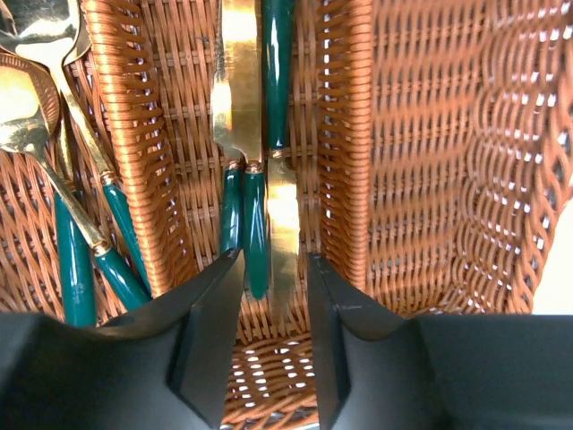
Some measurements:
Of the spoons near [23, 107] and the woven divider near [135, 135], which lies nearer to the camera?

the woven divider

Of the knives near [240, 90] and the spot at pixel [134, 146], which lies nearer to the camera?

the spot at pixel [134, 146]

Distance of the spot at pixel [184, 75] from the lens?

approx. 16.3cm

